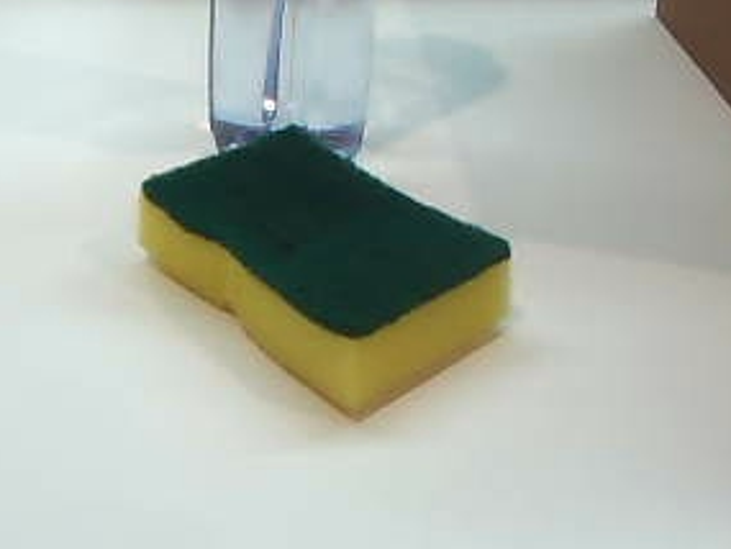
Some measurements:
Between pixel (570, 232) and the sponge located at (329, 262), the one lying at greater depth is pixel (570, 232).
For pixel (601, 460) versus pixel (514, 57), the deeper object is pixel (514, 57).
The segment joining pixel (668, 537) and the sponge located at (329, 262) has a length of 11.6 centimetres.
In this image, the depth of pixel (185, 345) is roughly 35.7 centimetres.
The distance between the camera and pixel (583, 47) comes out to 55.7 centimetres.
Relative to the camera, pixel (293, 355) sits at a depth of 34.2 centimetres.
In camera coordinates, pixel (668, 537) has a depth of 31.2 centimetres.
